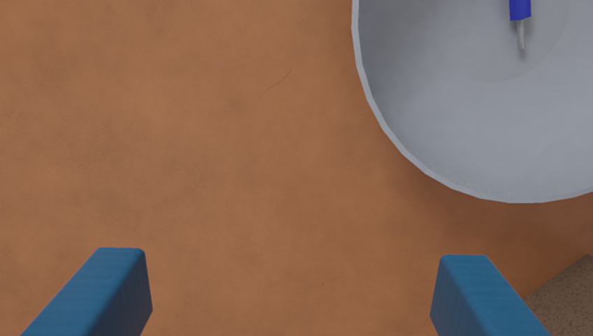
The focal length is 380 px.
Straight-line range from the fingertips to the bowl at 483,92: 20.0 cm.
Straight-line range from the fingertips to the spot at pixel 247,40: 17.5 cm.
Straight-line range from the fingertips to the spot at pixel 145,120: 18.9 cm.
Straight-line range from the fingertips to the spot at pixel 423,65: 18.1 cm.
